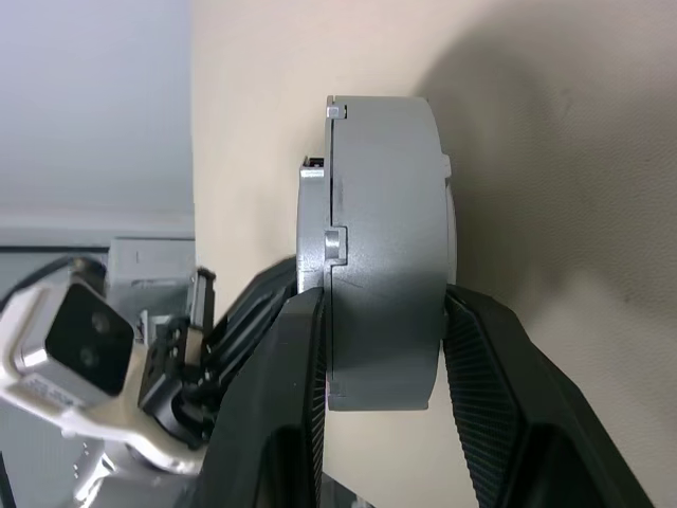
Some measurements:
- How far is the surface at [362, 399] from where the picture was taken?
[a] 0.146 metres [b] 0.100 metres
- [b] 0.100 metres
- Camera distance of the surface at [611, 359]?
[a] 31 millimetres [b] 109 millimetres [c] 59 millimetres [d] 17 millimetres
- [b] 109 millimetres
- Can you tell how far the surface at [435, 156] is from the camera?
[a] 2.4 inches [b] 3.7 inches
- [b] 3.7 inches
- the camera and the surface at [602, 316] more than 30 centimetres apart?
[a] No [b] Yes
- [a] No
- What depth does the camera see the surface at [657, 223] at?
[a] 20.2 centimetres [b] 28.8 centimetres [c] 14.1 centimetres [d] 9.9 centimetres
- [d] 9.9 centimetres
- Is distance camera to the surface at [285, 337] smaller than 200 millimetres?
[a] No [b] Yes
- [b] Yes
